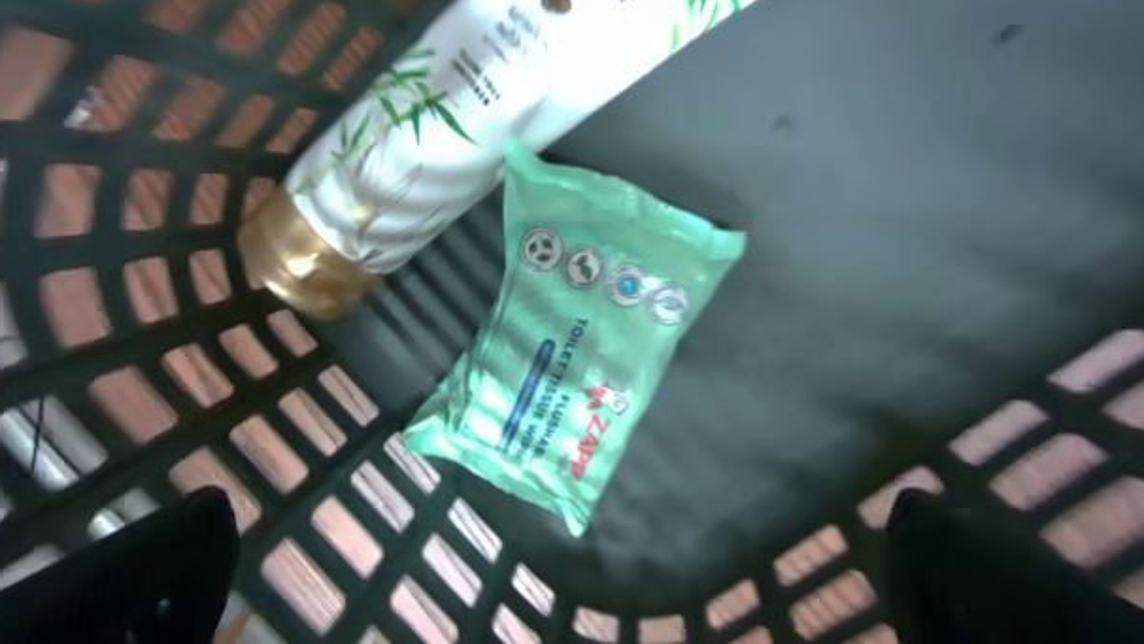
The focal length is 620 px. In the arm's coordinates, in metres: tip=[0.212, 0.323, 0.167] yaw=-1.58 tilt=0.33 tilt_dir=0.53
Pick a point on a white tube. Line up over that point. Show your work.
White tube: pixel (472, 95)
Spot straight below the gripper: (606, 349)
Error right in the picture ~ -0.041 m
Error up in the picture ~ 0.081 m
Picture right, in the arm's axes = (cos(yaw), sin(yaw)) = (cos(-1.58), sin(-1.58)) = (-0.009, -1.000)
Picture up, in the arm's axes = (-sin(yaw), cos(yaw)) = (1.000, -0.009)
Move = error right * picture right + error up * picture up = -0.041 * (-0.009, -1.000) + 0.081 * (1.000, -0.009) = (0.081, 0.040) m
Target = tip + move = (0.212, 0.323) + (0.081, 0.040) = (0.293, 0.363) m
Length of the move = sqrt(0.081**2 + 0.040**2) = 0.090 m
Lined up before moving (within 0.02 m)? 0.090 >= 0.02, so no
